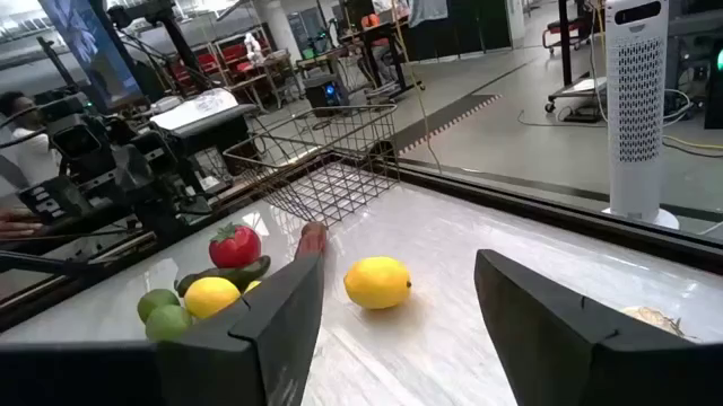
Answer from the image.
nearer item, the round yellow fruit seen at (x=377, y=283) vs the round green fruit seen at (x=159, y=298)	The round yellow fruit.
